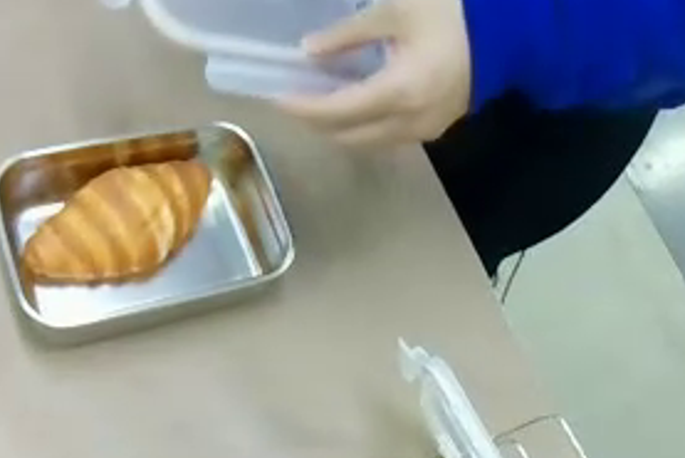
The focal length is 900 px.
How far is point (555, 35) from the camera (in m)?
0.52
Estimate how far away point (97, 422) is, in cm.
54.1
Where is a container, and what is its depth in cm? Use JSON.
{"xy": [238, 253], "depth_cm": 63.6}
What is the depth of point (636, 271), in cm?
198.4
